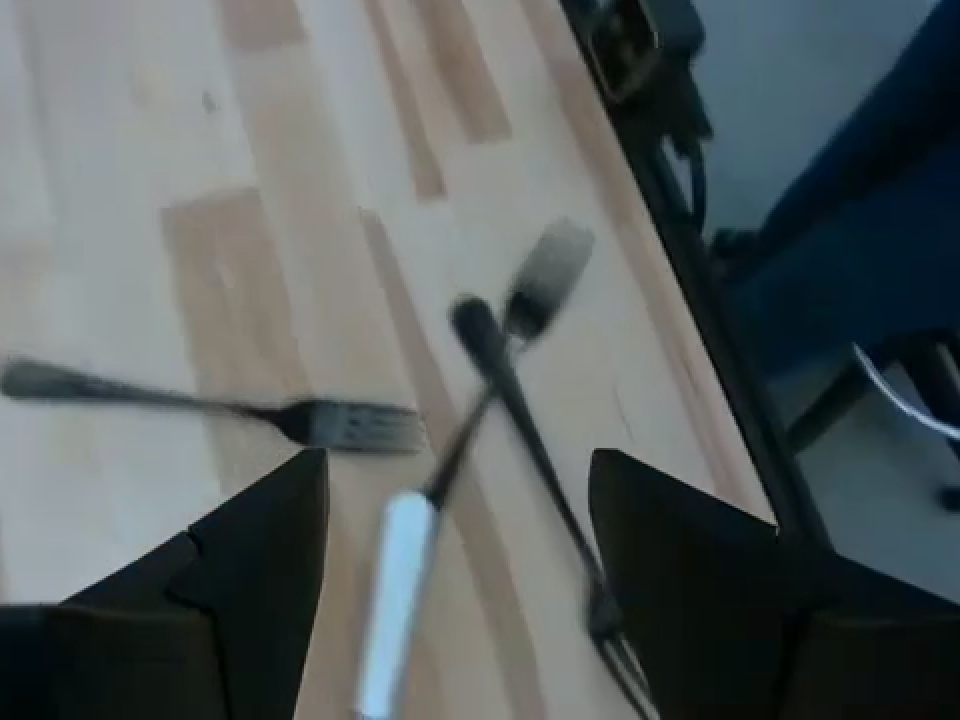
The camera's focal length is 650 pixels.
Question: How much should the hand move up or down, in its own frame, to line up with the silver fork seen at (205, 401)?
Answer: 52 millimetres down.

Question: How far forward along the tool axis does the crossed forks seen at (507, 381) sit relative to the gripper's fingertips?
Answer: 176 millimetres.

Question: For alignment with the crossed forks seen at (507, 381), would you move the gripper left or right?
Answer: Right.

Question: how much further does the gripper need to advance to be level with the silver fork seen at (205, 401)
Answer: 157 millimetres.

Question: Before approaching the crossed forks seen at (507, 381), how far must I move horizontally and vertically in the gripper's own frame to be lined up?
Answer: 37 millimetres to the right, then 50 millimetres down.

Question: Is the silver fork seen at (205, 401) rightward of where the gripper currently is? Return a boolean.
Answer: False

